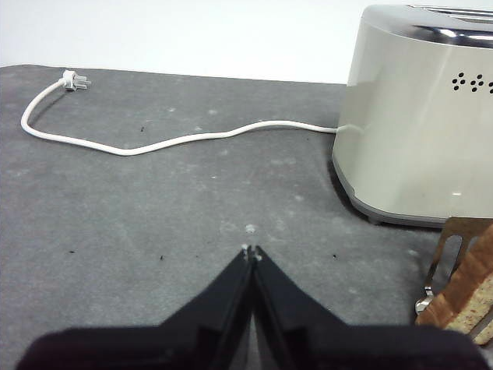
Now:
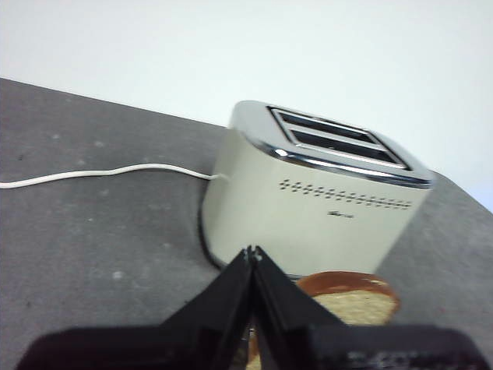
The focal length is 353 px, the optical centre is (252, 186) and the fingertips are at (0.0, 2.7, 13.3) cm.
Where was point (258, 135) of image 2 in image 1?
[409, 19]
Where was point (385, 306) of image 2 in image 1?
out of view
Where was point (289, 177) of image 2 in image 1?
[464, 70]
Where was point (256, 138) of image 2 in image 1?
[407, 23]
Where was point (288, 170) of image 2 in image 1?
[462, 58]
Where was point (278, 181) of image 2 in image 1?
[450, 78]
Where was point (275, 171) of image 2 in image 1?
[444, 63]
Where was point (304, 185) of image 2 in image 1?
[488, 79]
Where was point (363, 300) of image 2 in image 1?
out of view
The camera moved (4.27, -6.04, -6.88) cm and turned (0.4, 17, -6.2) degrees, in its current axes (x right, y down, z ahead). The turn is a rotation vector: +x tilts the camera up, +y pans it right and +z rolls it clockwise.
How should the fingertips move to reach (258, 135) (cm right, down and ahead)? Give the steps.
Same point in image 1: (409, 19)
Lens distortion: small
Without the rotation = (409, 19) rotated by (-0.4, -17, 6.2) degrees = (310, 47)
Parallax in y = 47 − 135 = -88 px
Pixels from centre = 47 − 186 = -139 px
Depth = (focal length × move down − pixels from centre × move ahead) / parallax = (353 × (-6.04) − (-139) × (-6.88)) / (-88) = (-2132.12 − 956.32) / (-88) = -3088.44 / (-88) = 35.1 cm
Right of the camera = (x − centre x) × depth / focal length = (258 − 252) × 35.1 / 353 = 0.6 cm
Down from the camera = (y − centre y) × depth / focal length = (135 − 186) × 35.1 / 353 = -5.1 cm
Offset = (right, down, depth) − fingertips = (0.6, -5.1, 35.1) − (0.0, 2.7, 13.3) = (0.6, -7.8, 21.8) cm
Between the fingers? no
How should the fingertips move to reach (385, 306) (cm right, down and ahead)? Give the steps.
Same point in image 1: out of view, so can't triangulate
Depth ≈ 29.3 cm
Right of the camera = (x − centre x) × depth / focal length = (385 − 252) × 29.3 / 353 = 11.0 cm
Down from the camera = (y − centre y) × depth / focal length = (306 − 186) × 29.3 / 353 = 10.0 cm
Offset = (right, down, depth) − fingertips = (11.0, 10.0, 29.3) − (0.0, 2.7, 13.3) = (11.0, 7.3, 16.0) cm
Between the fingers? no
